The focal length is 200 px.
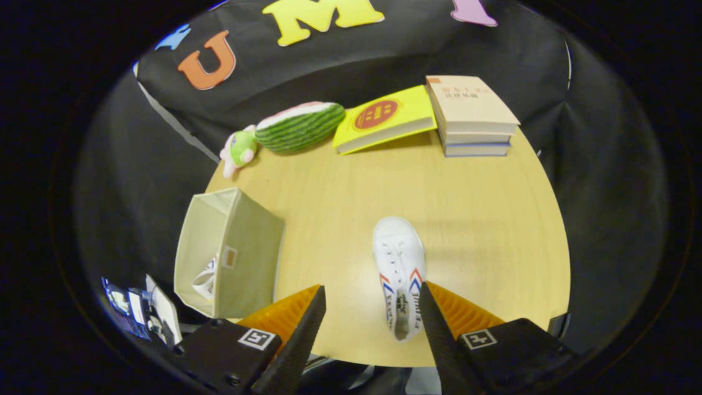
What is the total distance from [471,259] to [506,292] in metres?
0.105

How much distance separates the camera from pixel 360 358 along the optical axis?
25.6 cm

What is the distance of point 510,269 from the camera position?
263 mm

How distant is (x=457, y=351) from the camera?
5.4cm

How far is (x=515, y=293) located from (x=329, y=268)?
368 millimetres

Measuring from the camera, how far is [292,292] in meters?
0.373

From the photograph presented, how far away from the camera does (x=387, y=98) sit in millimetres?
486

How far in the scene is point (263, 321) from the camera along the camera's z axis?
87 mm

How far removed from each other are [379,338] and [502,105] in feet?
1.982

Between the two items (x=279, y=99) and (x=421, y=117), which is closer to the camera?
(x=421, y=117)

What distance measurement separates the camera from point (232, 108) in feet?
2.488

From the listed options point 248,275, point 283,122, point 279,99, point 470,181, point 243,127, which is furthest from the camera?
point 243,127

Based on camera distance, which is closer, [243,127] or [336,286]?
[336,286]

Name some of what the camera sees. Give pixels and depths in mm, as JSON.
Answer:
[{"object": "plush watermelon", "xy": [300, 125], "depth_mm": 511}, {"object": "yellow book", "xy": [385, 118], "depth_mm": 444}, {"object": "open box", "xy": [228, 261], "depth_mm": 286}, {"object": "table", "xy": [478, 230], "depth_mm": 326}]

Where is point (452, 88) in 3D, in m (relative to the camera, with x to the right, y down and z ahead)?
(0.235, -0.314, 0.383)

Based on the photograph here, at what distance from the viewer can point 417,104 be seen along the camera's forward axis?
1.329ft

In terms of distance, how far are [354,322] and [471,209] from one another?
13.35 inches

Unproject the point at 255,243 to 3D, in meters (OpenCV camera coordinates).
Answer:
(-0.192, 0.100, 0.366)
